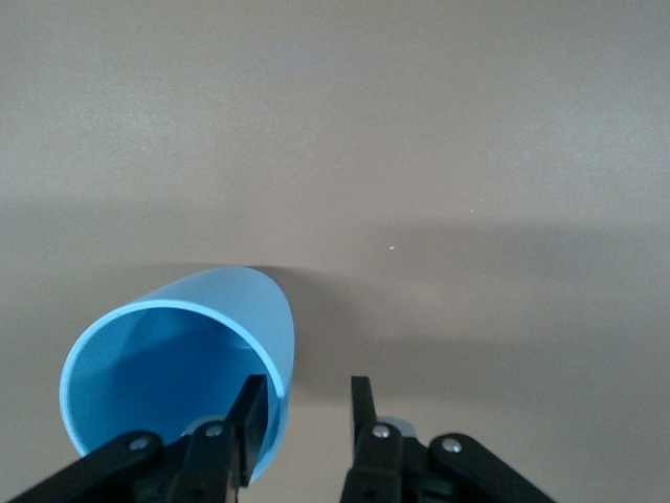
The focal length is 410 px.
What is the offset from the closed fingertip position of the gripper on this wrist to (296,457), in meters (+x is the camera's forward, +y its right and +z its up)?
(0.096, -0.016, -0.072)

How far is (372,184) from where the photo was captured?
22.6 cm

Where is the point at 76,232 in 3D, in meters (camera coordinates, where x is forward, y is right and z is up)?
(0.237, -0.154, 0.012)

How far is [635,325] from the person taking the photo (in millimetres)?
236

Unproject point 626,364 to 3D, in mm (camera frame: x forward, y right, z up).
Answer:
(241, 174, -67)

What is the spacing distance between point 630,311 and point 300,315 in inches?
7.63

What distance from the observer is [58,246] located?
23.9 cm

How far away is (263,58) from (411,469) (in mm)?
204

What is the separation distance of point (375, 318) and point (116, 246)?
0.520 ft

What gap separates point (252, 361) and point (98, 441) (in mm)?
99

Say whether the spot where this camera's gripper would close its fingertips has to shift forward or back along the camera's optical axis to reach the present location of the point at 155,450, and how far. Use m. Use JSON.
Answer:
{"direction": "back", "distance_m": 0.056}

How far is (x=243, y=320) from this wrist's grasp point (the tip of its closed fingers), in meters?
0.048

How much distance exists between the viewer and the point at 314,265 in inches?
9.29

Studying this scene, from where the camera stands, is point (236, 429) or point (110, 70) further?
point (110, 70)

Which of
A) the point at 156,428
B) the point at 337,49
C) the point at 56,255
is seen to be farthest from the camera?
the point at 56,255

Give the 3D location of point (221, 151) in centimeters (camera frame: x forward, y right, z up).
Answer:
(22.6, -6.5, 5.7)

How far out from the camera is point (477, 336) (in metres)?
0.241

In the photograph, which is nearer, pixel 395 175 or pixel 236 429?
pixel 236 429

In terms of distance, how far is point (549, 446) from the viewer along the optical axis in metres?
0.253

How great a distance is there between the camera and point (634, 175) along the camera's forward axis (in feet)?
0.724

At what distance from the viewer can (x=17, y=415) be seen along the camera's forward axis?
0.261m

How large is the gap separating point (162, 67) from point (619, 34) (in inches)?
9.50

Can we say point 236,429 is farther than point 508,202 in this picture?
No

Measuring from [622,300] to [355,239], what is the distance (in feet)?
0.524

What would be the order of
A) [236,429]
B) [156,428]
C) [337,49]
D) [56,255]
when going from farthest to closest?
[56,255] > [337,49] > [156,428] > [236,429]

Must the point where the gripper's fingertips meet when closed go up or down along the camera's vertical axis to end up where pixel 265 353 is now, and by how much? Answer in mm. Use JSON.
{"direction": "up", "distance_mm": 26}

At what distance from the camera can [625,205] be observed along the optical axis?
0.224 metres
